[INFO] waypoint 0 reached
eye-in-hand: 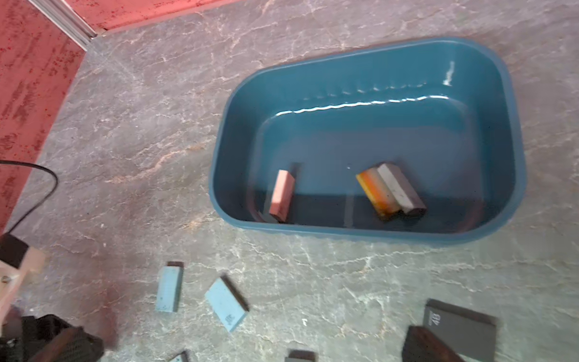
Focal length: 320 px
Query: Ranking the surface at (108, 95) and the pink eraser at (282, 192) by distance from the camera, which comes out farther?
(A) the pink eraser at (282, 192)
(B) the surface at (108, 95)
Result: (B)
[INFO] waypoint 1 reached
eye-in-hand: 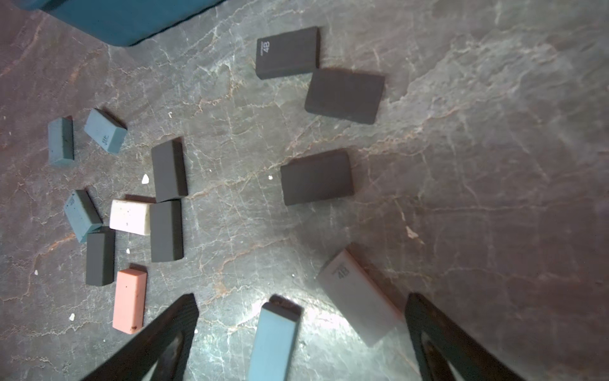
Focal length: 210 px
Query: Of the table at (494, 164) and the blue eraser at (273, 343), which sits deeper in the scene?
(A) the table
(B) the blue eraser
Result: (B)
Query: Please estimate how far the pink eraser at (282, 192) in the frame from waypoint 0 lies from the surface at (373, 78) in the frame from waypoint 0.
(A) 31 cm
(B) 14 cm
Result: (B)
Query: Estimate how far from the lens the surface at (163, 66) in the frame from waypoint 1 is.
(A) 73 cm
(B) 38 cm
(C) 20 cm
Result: (C)
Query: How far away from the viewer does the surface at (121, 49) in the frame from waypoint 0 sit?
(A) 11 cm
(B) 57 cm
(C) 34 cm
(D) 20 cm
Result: (B)
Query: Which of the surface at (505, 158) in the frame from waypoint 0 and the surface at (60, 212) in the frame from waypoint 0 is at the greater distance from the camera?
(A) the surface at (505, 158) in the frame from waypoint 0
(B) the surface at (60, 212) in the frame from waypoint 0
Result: (B)
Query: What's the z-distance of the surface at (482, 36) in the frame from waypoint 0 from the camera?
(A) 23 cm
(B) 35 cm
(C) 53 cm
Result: (B)
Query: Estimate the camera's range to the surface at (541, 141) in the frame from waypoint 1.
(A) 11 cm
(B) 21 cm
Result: (A)
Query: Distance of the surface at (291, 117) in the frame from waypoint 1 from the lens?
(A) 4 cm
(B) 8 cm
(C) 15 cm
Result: (C)
